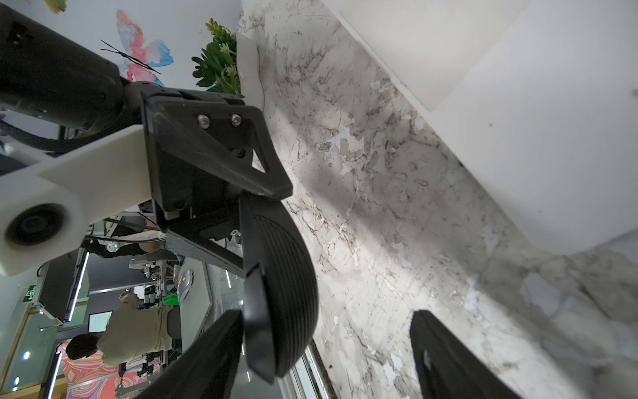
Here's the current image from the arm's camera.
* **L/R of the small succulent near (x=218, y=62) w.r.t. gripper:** Left.
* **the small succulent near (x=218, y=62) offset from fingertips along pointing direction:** 330 mm.
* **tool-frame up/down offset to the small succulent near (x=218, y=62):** 109 mm up.
